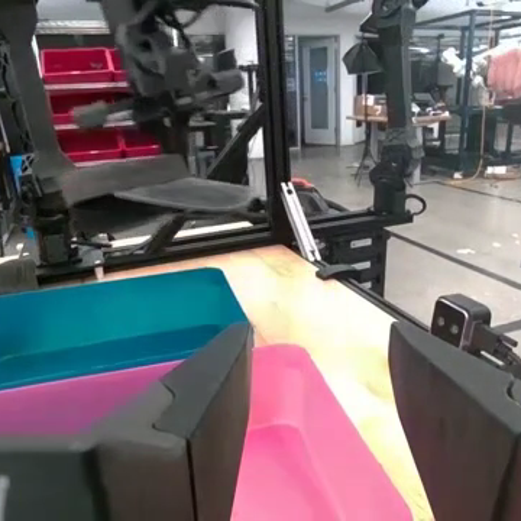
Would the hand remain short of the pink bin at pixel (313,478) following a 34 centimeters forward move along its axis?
No
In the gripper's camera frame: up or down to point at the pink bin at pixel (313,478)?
Direction: down.
